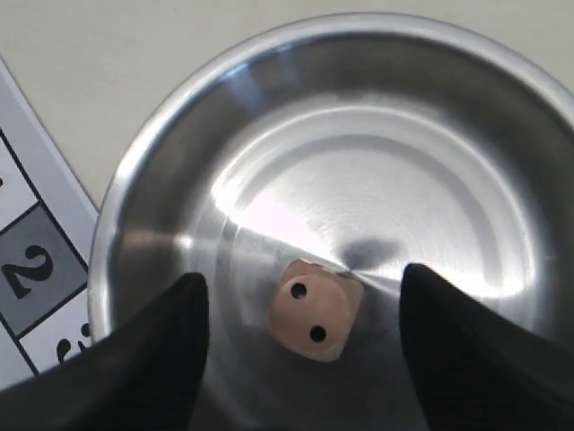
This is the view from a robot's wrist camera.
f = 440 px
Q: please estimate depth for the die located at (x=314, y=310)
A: 0.149m
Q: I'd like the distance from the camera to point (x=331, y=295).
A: 0.149m
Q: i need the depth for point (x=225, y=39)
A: 0.202m
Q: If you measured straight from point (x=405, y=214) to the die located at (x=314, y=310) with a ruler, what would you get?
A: 0.057m
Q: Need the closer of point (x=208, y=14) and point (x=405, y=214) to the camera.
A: point (x=405, y=214)
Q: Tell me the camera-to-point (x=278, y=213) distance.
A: 0.184m
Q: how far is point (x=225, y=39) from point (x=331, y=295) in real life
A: 0.125m
